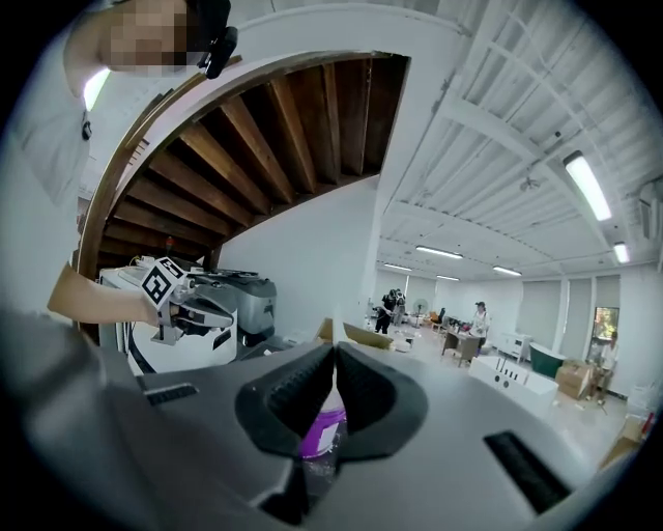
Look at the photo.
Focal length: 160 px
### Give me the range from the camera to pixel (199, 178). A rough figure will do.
About 0.9 metres

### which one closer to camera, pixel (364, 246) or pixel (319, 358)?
Pixel (319, 358)

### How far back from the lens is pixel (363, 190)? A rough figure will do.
About 1.7 metres

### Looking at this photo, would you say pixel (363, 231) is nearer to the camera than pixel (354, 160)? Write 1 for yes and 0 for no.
0

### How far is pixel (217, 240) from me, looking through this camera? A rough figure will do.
About 1.6 metres

